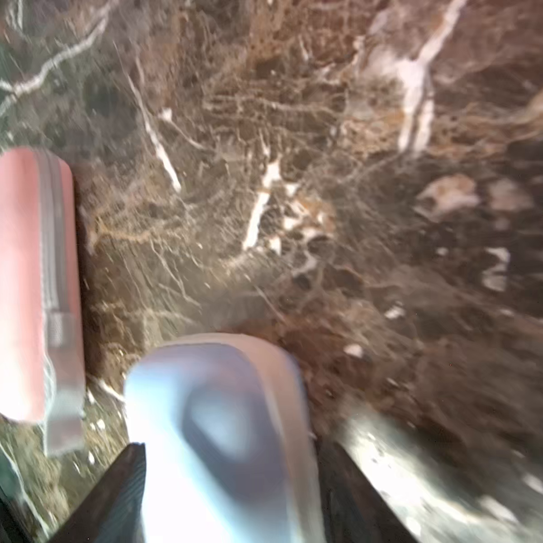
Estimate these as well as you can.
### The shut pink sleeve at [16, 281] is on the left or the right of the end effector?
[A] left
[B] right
[A]

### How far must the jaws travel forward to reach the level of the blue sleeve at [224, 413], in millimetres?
9 mm.

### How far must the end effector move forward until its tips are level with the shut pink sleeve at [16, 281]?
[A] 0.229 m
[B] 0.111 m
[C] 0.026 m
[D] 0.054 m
[B]

